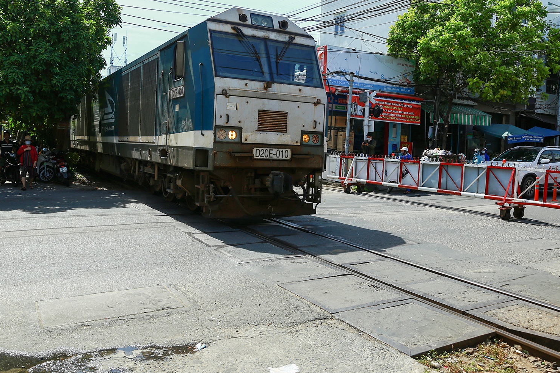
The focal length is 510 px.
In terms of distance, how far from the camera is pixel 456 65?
23.6 m

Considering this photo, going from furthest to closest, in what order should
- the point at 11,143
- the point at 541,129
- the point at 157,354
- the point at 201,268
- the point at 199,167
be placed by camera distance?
1. the point at 541,129
2. the point at 11,143
3. the point at 199,167
4. the point at 201,268
5. the point at 157,354

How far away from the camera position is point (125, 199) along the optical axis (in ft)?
42.1

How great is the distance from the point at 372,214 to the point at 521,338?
7.02 m

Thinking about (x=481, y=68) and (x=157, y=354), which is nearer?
(x=157, y=354)

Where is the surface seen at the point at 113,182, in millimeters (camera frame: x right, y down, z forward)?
(-5693, -145, 17571)

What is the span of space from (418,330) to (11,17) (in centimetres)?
1390

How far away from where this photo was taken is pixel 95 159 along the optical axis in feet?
58.6

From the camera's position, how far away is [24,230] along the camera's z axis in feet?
28.1

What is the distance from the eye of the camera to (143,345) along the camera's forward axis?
13.9 ft

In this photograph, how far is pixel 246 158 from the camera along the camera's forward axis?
8.41m

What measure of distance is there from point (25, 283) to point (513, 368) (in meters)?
5.02

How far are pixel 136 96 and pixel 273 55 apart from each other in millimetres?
4761

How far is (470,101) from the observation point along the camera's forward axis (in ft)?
91.7

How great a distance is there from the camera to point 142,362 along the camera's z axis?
3.95 meters

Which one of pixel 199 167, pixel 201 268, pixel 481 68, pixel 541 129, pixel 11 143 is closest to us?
pixel 201 268

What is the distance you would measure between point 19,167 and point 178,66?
8.52m

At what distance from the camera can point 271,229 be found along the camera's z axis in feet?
29.9

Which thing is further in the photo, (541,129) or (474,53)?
(541,129)

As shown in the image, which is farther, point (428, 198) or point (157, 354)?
point (428, 198)

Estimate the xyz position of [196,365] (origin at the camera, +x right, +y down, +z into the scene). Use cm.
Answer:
(-63, 136, 392)

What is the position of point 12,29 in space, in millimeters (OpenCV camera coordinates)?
(-7016, -4128, 13390)

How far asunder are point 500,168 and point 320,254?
668cm
